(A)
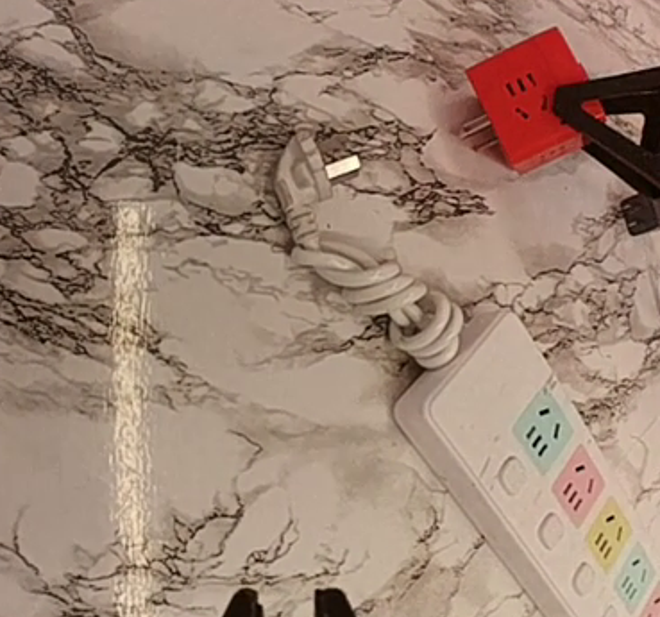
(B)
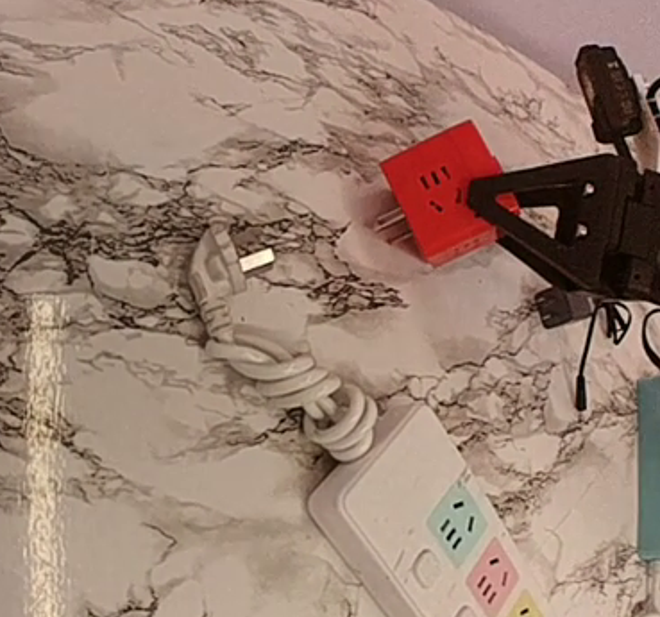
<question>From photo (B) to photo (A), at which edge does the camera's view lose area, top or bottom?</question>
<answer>Top.</answer>
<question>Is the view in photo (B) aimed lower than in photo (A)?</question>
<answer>No.</answer>
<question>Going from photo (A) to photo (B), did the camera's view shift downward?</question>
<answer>No.</answer>
